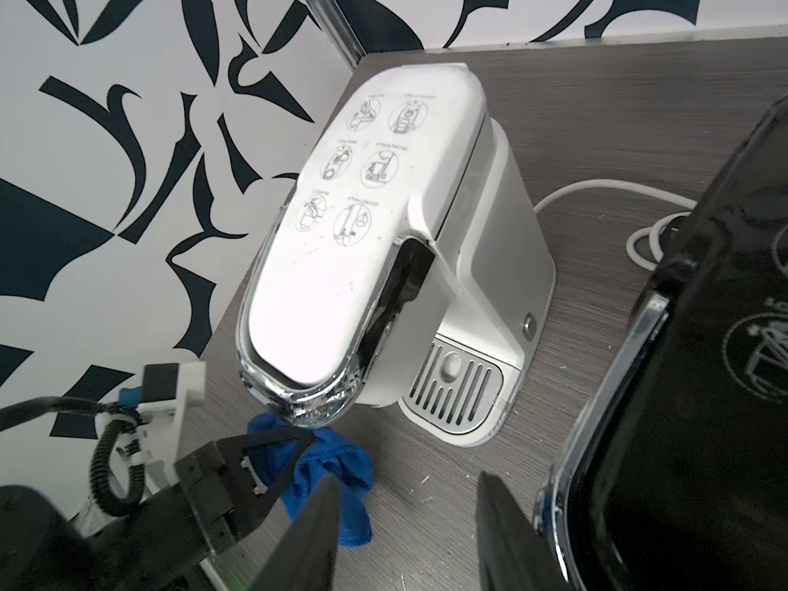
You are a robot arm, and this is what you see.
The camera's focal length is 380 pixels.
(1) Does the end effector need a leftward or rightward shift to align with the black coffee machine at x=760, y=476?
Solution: The answer is right.
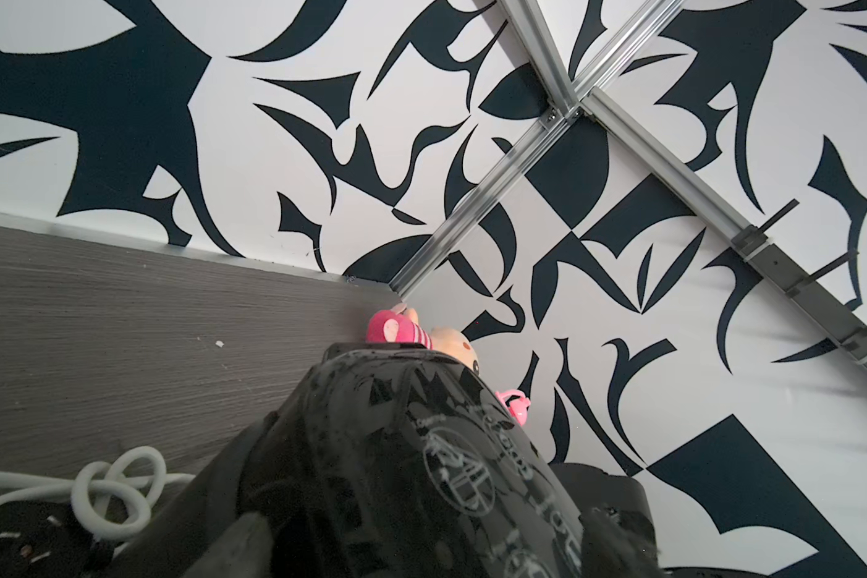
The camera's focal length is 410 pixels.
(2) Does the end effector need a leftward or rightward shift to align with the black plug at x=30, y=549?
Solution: The answer is left.
